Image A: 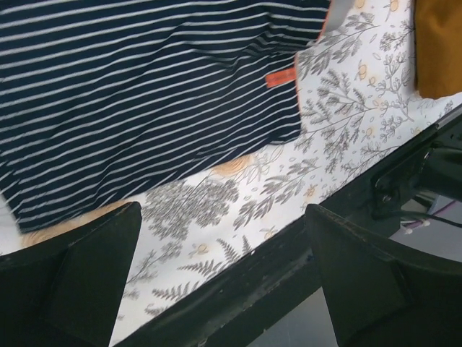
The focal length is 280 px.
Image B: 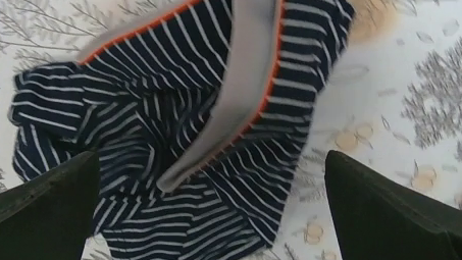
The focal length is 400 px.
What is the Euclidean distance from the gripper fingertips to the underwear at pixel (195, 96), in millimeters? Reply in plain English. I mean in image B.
Measured from the fingertips, the underwear at pixel (195, 96) is 51 mm away.

